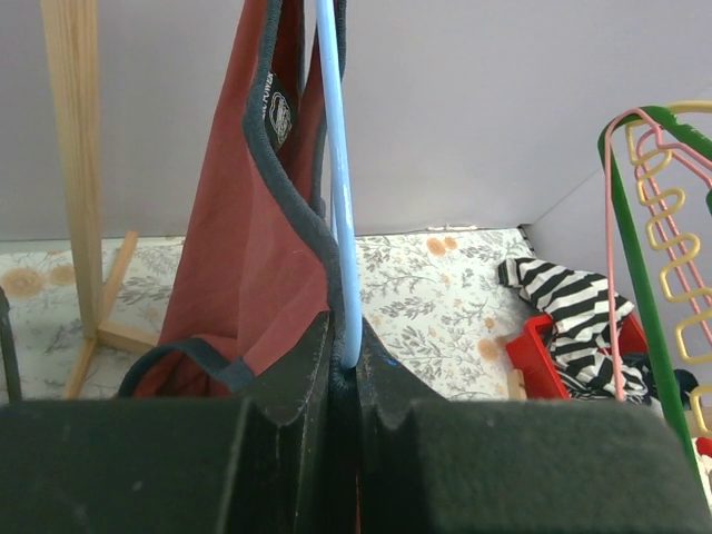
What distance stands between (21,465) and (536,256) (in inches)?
41.07

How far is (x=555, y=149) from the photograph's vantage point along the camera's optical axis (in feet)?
2.404

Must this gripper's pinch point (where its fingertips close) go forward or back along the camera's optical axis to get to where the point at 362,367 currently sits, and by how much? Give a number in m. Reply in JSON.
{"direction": "back", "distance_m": 0.052}

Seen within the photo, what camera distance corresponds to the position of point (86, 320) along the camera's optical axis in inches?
16.51

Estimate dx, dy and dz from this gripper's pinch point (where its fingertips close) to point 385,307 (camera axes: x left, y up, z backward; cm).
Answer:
(-6.0, -3.8, -52.3)

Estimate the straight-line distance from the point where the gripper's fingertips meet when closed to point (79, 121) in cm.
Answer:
18.3

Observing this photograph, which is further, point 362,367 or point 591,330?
point 591,330

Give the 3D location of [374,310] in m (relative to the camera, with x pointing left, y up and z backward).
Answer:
(-0.041, -0.060, -0.660)

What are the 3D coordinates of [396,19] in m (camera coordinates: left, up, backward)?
(-0.048, 0.243, -0.419)

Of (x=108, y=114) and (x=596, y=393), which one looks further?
(x=596, y=393)

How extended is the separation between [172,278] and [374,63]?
351 mm

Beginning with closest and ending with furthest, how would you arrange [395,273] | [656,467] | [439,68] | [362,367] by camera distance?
[656,467], [362,367], [439,68], [395,273]

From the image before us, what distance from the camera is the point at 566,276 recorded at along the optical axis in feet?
2.473

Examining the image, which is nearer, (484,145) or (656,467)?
(656,467)

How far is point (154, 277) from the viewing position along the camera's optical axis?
542mm

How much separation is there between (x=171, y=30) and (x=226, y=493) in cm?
40.9

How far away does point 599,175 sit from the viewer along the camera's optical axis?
841 mm

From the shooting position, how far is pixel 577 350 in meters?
0.703

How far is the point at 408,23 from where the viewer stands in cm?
42.8

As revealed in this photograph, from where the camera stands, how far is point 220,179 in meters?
0.259

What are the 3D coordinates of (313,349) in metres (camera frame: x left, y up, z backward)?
(0.008, -0.019, -0.107)

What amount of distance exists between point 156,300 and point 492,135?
51.8cm

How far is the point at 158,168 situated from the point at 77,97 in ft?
0.921

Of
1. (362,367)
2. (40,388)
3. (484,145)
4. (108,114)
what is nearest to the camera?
(362,367)

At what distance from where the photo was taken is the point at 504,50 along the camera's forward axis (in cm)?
50.7

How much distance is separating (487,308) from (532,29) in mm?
441

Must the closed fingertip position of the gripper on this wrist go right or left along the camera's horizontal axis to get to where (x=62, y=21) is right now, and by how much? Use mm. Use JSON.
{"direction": "left", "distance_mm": 119}
